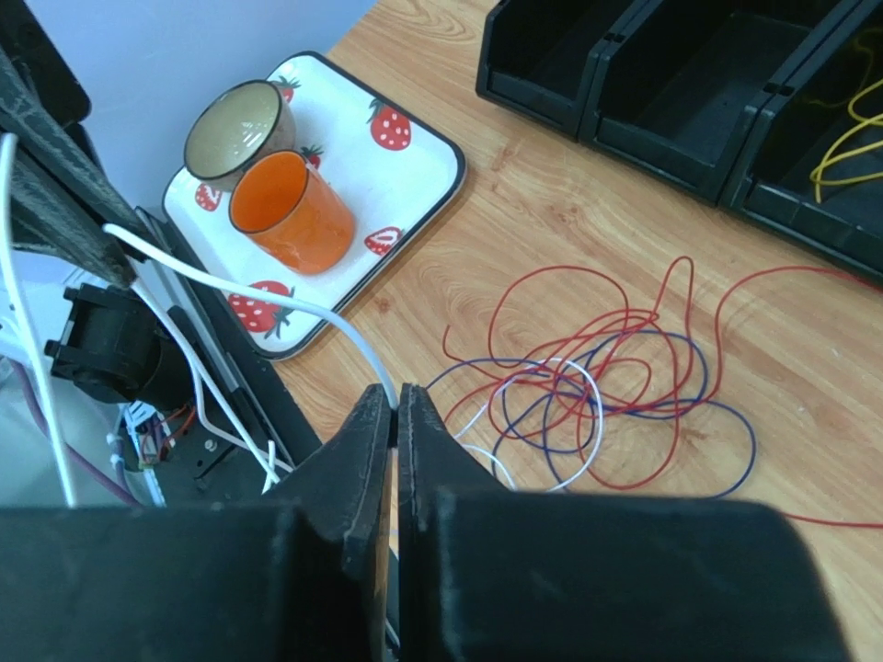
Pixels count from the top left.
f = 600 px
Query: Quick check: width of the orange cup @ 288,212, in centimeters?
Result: 8.0 centimeters or so.
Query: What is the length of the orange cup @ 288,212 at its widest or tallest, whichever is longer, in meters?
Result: It comes to about 0.116 meters.
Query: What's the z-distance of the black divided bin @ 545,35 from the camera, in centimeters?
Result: That's 53.3 centimeters.
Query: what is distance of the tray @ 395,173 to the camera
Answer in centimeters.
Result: Approximately 57.8 centimeters.
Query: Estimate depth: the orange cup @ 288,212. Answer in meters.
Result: 0.493 meters, roughly.
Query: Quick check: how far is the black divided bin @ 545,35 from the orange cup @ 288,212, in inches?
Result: It comes to 11.2 inches.
